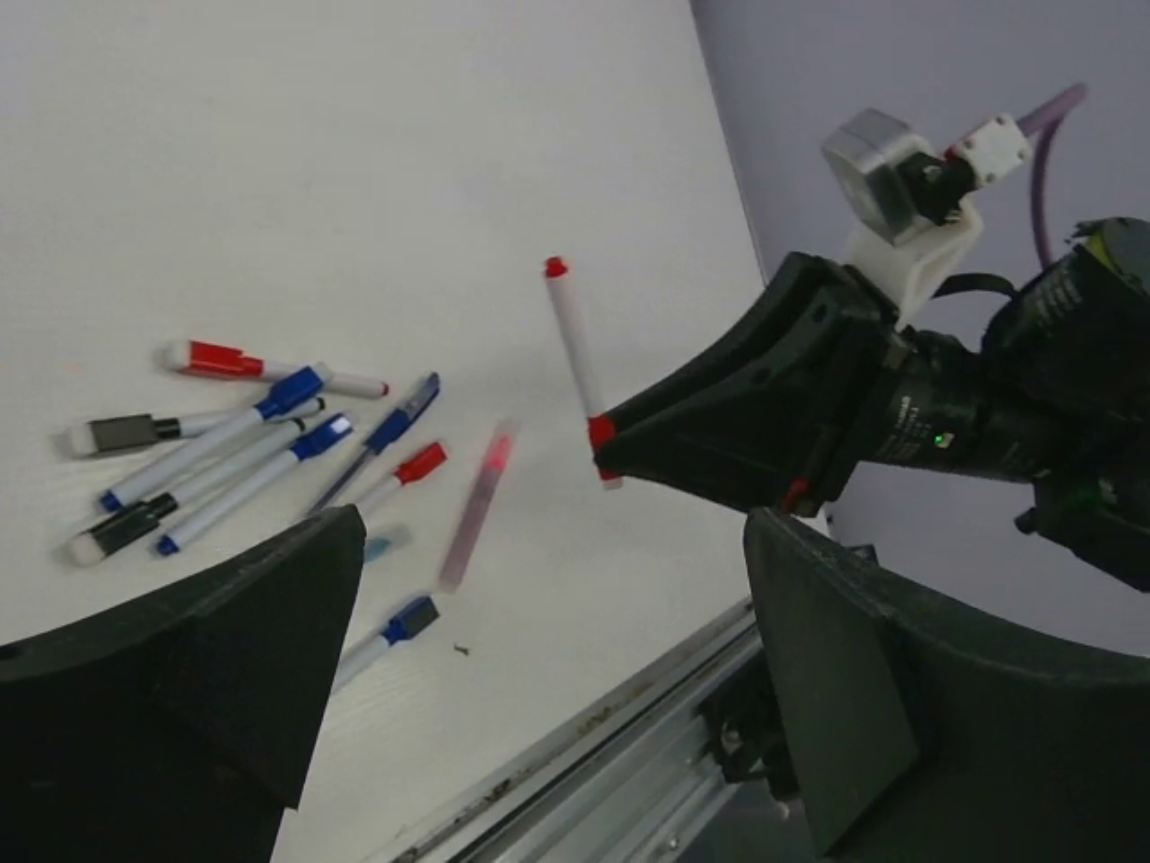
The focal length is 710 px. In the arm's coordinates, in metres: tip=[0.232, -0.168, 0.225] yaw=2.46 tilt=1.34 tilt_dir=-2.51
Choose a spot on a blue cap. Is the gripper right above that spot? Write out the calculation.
Blue cap: pixel (333, 430)
Where the gripper would land: (180, 603)
Error right in the image ≈ 0.051 m
Error up in the image ≈ 0.086 m
Image right, in the arm's axes = (cos(yaw), sin(yaw)) = (cos(2.46), sin(2.46)) = (-0.777, 0.630)
Image up, in the arm's axes = (-sin(yaw), cos(yaw)) = (-0.630, -0.777)
Move = error right × image right + error up × image up = 0.051 × (-0.777, 0.630) + 0.086 × (-0.630, -0.777) = (-0.094, -0.035) m
Target = tip + move = (0.232, -0.168) + (-0.094, -0.035) = (0.138, -0.203) m
Distance to move = √((-0.094)² + (-0.035)²) = 0.100 m
Lined up (within 0.02 m)? 0.100 ≥ 0.02, so no
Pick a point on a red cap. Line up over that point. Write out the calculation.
Red cap: pixel (433, 453)
Where the gripper would land: (180, 603)
Error right in the image ≈ 0.112 m
Error up in the image ≈ 0.090 m
Image right, in the arm's axes = (cos(yaw), sin(yaw)) = (cos(2.46), sin(2.46)) = (-0.777, 0.630)
Image up, in the arm's axes = (-sin(yaw), cos(yaw)) = (-0.630, -0.777)
Move = error right × image right + error up × image up = 0.112 × (-0.777, 0.630) + 0.090 × (-0.630, -0.777) = (-0.144, 0.001) m
Target = tip + move = (0.232, -0.168) + (-0.144, 0.001) = (0.088, -0.167) m
Distance to move = √((-0.144)² + 0.001²) = 0.144 m
Lined up to begin with (within 0.02 m)? 0.144 ≥ 0.02, so no
